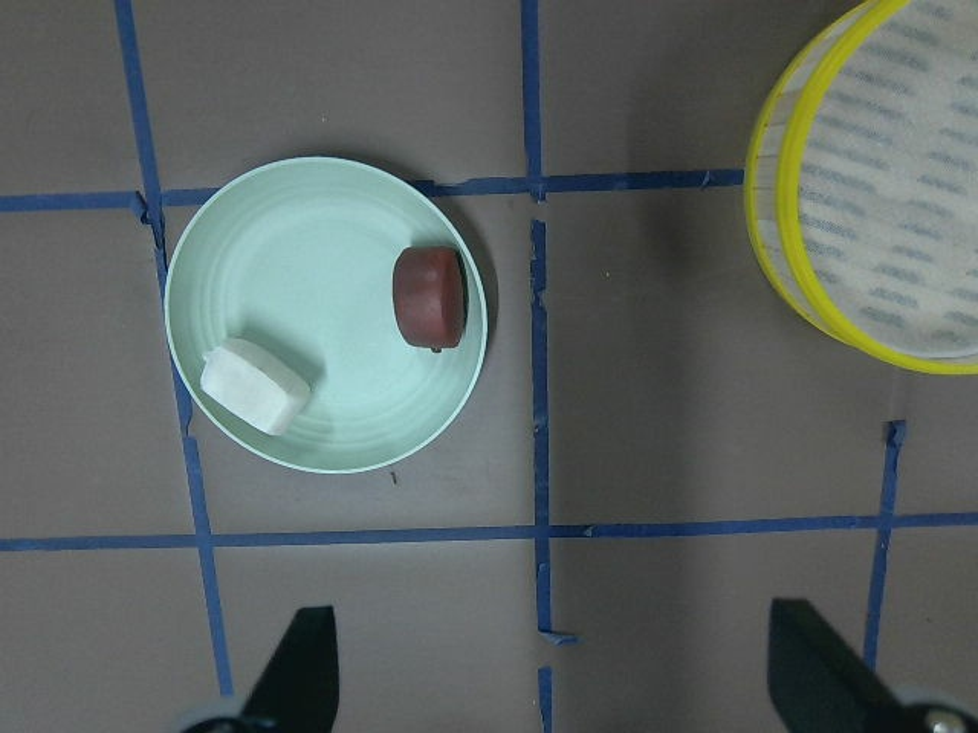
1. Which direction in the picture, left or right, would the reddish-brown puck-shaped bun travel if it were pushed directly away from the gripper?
left
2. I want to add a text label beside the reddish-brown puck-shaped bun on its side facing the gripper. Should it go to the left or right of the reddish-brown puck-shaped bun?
right
